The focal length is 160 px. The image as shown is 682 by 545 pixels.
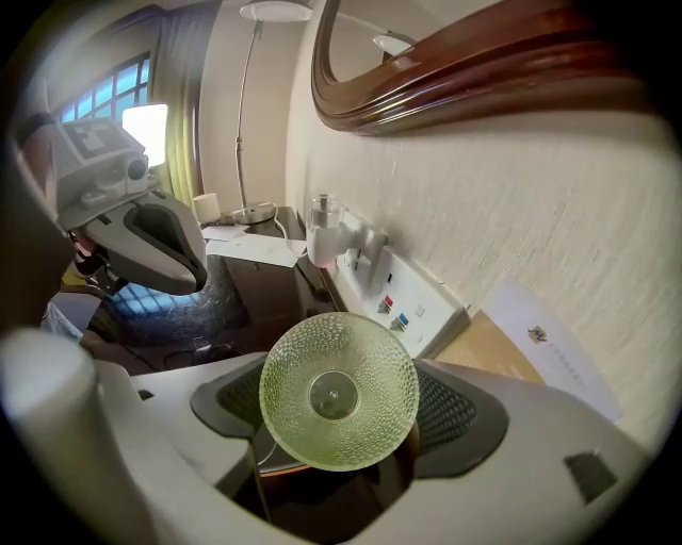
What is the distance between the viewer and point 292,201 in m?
0.74

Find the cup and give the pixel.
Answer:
[339,391]

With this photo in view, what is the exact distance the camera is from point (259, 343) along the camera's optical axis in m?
0.19

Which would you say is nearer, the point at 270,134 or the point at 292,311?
the point at 292,311

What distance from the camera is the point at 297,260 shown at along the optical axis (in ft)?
1.13

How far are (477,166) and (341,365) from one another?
0.450 feet

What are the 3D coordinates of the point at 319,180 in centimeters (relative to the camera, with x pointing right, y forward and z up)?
(-5.6, 32.5, 21.3)

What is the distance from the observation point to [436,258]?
0.10 metres

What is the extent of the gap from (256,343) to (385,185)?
9.37 inches

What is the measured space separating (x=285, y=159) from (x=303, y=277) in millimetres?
1081

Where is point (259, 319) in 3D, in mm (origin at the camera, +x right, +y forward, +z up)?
(-125, 217, -64)

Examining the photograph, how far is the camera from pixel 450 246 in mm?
91

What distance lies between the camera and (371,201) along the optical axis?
16.4 centimetres

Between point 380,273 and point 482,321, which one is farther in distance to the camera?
point 380,273

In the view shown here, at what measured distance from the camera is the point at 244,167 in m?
0.87

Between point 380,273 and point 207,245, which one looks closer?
point 380,273

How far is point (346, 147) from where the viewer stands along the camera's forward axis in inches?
7.62

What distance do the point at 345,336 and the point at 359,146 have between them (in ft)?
0.69
